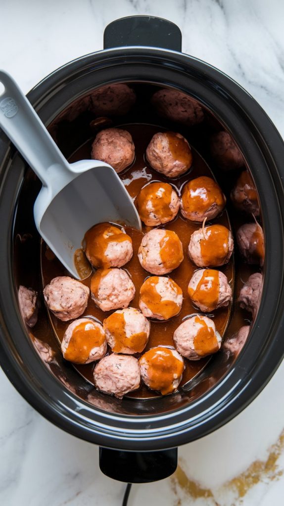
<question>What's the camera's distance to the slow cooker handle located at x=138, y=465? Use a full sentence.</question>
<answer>The camera sees the slow cooker handle located at x=138, y=465 at a depth of 0.713 meters.</answer>
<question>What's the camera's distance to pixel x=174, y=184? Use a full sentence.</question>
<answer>The camera sees pixel x=174, y=184 at a depth of 0.832 meters.</answer>
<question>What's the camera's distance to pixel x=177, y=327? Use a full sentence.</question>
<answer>The camera sees pixel x=177, y=327 at a depth of 0.816 meters.</answer>
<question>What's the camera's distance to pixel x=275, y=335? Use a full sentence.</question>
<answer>The camera sees pixel x=275, y=335 at a depth of 0.690 meters.</answer>
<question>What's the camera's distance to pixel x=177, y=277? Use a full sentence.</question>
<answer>The camera sees pixel x=177, y=277 at a depth of 0.828 meters.</answer>
